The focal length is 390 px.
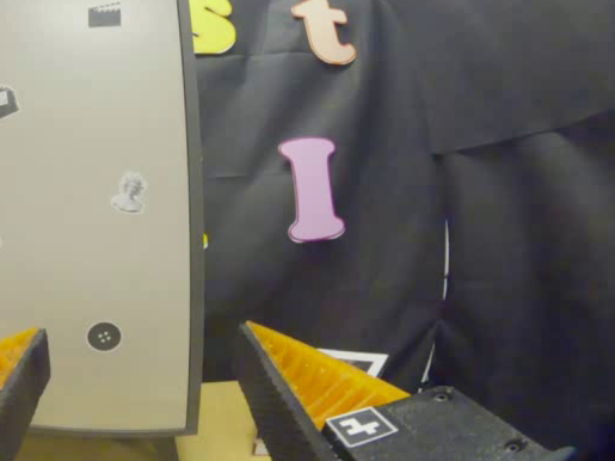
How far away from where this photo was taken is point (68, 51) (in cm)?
34.5

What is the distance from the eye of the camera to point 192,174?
40.7 cm

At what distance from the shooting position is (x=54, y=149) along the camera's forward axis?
349 millimetres

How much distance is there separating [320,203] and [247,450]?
2.171 feet

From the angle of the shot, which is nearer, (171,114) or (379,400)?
(379,400)

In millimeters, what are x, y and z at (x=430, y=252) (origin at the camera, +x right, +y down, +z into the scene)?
(331, 71, 978)

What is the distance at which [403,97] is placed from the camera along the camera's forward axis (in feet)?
3.061

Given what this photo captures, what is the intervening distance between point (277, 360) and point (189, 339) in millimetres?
338

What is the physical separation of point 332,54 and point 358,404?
101.9cm

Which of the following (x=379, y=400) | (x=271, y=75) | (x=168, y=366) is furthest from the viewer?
(x=271, y=75)

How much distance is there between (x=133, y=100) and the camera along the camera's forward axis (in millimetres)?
377

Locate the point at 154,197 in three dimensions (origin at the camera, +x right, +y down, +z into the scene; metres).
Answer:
(-0.167, -0.040, 0.395)

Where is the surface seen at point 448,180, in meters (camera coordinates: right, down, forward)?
(0.358, -0.117, 0.899)

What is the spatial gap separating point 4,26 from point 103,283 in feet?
1.335

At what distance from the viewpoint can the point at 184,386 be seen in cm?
44.2

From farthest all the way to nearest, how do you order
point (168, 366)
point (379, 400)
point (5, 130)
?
point (168, 366) > point (5, 130) > point (379, 400)

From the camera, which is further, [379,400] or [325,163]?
[325,163]

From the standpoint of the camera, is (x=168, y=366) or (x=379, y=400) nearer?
(x=379, y=400)

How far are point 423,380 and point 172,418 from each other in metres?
0.821

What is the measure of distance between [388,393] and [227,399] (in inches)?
30.69

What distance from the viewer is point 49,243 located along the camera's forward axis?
1.172ft

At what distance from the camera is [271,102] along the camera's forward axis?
3.029 ft

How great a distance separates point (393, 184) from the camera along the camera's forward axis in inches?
38.63
